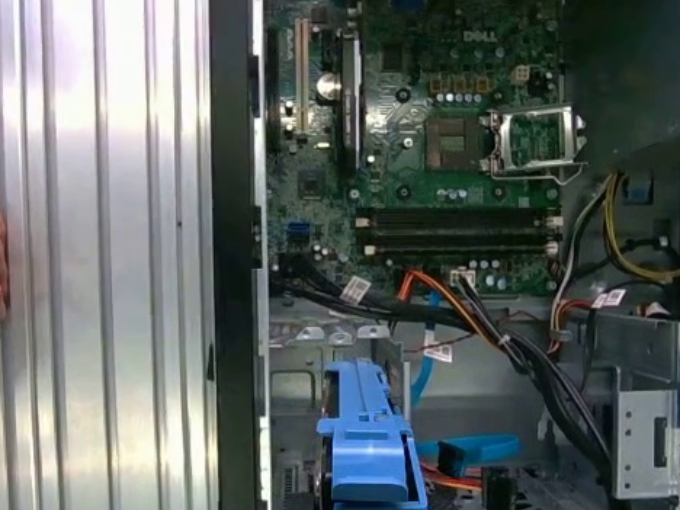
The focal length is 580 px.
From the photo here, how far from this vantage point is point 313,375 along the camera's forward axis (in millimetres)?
455

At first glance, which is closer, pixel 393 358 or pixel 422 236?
pixel 393 358

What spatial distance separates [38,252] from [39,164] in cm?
6.8

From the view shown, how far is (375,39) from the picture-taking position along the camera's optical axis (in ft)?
1.49

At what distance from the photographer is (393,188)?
0.45m

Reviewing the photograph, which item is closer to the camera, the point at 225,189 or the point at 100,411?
the point at 225,189

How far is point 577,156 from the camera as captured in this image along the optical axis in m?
0.44

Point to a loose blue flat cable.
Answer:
(471,451)

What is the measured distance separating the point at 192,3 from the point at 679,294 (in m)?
0.45

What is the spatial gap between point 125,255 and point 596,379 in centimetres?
38.6

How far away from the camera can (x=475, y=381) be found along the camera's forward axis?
470 mm

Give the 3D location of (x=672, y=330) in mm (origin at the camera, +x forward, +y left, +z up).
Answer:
(322, -186, -42)

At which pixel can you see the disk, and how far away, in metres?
(375, 503), 0.122 metres

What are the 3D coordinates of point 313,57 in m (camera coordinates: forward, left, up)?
(0.446, 0.020, 0.148)

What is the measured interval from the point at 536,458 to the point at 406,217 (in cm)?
22.8

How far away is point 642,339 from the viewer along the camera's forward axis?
0.35 metres

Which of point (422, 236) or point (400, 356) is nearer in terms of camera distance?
point (400, 356)

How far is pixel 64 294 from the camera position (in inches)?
17.72

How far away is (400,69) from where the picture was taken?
0.46 meters
